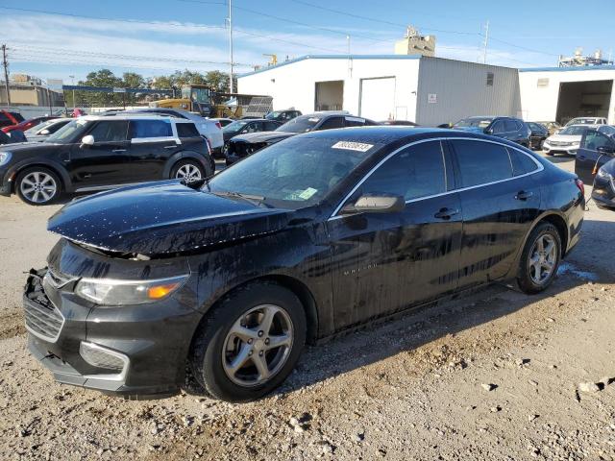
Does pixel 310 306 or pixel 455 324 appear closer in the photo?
pixel 310 306

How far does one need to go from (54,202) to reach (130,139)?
1.90 m

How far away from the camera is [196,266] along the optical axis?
2787 mm

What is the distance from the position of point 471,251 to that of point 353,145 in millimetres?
1312

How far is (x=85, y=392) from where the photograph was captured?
319 centimetres

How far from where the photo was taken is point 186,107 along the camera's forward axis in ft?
113

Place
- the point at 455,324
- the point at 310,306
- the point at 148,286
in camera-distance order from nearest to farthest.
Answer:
the point at 148,286 → the point at 310,306 → the point at 455,324

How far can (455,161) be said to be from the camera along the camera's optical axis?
4184 mm

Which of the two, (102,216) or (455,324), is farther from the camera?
(455,324)

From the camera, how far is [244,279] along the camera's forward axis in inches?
114

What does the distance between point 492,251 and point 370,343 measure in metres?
1.38

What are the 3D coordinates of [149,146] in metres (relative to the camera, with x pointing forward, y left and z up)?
(10.50, 3.28, 1.74)

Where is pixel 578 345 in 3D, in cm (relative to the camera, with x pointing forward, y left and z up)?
(397, -213, -90)

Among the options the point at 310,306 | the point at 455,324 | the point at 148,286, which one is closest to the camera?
the point at 148,286

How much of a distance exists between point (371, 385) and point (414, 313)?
0.99m

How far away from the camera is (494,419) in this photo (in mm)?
2994

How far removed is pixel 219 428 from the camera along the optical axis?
9.31 ft

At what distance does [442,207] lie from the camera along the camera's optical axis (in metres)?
3.92

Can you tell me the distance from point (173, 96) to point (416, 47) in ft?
76.2

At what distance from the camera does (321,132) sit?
176 inches

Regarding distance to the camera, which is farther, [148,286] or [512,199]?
[512,199]

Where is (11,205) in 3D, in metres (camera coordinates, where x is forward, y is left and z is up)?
(9.64, 5.64, 0.48)

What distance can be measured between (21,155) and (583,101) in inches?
2044
